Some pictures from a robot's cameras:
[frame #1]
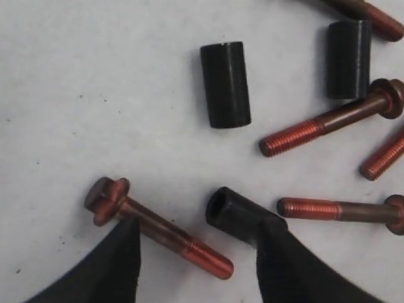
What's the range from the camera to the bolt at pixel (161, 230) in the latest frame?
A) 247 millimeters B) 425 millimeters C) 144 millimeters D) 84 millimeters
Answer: C
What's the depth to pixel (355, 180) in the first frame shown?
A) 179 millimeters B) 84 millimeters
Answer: A
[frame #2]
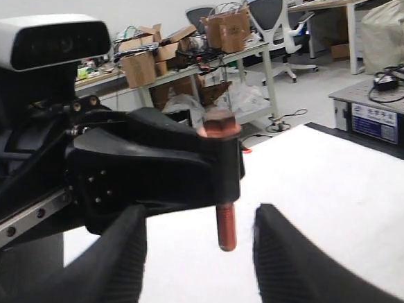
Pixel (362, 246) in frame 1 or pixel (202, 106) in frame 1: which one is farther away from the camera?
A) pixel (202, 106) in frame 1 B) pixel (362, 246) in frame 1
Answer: B
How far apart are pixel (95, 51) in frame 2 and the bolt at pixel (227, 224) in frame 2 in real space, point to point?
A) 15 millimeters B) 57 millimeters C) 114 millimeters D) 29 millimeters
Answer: C
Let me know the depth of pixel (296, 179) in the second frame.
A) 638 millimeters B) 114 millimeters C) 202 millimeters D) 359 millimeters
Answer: A
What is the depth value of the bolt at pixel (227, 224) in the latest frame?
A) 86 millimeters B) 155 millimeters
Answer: B
